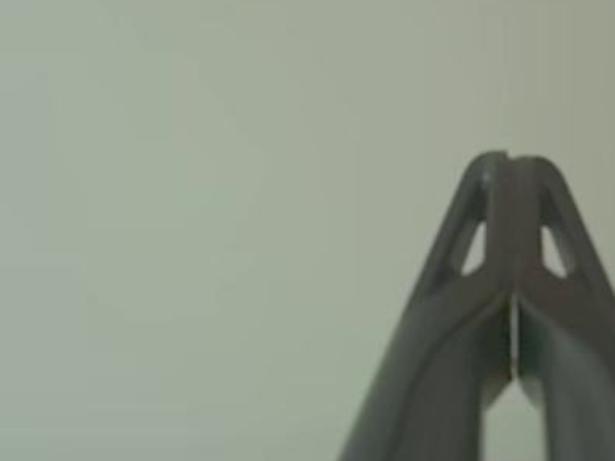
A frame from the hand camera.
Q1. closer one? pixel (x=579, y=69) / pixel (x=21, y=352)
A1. Pixel (x=579, y=69).

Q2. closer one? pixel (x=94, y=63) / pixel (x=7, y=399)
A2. Pixel (x=94, y=63).

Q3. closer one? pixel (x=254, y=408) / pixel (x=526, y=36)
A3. Pixel (x=526, y=36).

